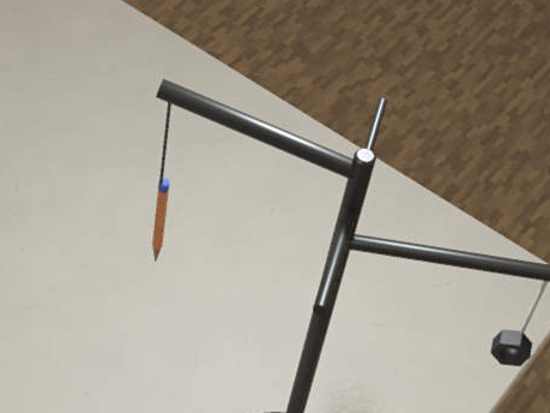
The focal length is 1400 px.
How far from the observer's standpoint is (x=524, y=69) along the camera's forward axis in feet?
9.357

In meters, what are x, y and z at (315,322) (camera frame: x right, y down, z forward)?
(0.031, 0.089, 1.079)

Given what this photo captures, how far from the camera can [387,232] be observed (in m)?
1.465

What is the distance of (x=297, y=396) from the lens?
115.8cm

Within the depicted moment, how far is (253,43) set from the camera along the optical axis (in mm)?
2791

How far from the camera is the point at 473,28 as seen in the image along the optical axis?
9.550ft

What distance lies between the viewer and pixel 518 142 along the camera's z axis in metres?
2.715

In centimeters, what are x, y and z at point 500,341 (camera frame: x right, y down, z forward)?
(16.6, 9.9, 103.1)

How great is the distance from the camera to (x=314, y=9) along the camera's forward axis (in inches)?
113.46

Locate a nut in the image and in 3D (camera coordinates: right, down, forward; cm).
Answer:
(511,347), at (17.4, 10.4, 103.0)

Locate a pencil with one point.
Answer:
(159,216)

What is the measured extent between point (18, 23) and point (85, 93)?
0.129 metres

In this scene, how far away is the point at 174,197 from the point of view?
4.778 feet
